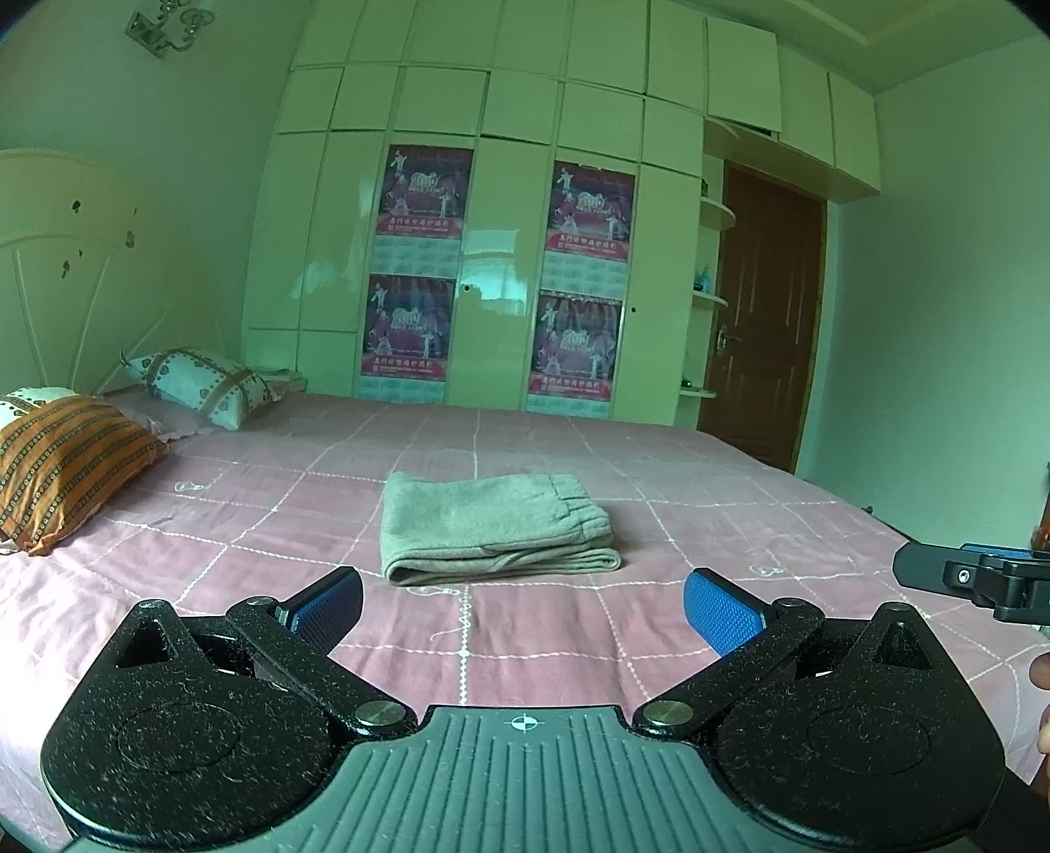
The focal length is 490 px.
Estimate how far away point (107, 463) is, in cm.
57.8
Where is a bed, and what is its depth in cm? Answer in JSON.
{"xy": [722, 473], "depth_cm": 123.4}
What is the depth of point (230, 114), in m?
1.322
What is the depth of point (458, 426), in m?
1.405
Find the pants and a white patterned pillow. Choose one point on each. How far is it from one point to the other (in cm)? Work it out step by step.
Pants: pixel (493, 528), depth ≈ 64.0 cm
White patterned pillow: pixel (203, 380), depth ≈ 103.0 cm
Offset across the image ≈ 81.0 cm
Depth offset = 103.0 - 64.0 = 39.0 cm
Total distance = √(offset across the image² + depth offset²) = √(81.0² + 39.0²) = 89.9 cm
